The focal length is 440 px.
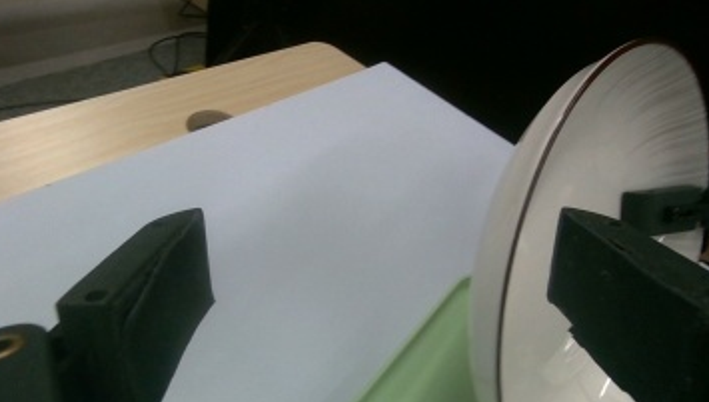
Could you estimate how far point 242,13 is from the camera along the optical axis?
1.322 m

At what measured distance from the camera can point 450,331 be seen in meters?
0.290

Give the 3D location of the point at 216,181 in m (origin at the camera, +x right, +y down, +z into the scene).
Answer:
(-0.105, -0.015, 0.326)

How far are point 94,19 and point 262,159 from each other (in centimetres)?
171.5

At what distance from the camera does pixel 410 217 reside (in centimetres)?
36.3

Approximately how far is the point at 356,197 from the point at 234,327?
152mm

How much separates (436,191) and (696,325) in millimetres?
337

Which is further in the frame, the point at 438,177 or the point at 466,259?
the point at 438,177

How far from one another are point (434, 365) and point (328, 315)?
0.237 ft

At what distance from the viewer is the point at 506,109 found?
91.9 cm

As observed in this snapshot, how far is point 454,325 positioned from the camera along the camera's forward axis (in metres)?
0.295

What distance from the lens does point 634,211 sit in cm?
22.0

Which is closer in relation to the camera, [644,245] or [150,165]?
[644,245]

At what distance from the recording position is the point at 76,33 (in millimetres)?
1549

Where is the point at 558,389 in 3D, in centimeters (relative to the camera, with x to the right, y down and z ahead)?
(9.7, 9.0, 20.9)

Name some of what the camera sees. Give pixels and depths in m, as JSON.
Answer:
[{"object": "plate", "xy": [604, 165], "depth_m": 0.214}]

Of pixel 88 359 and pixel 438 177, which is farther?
pixel 438 177

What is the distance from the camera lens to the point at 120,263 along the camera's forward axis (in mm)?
71
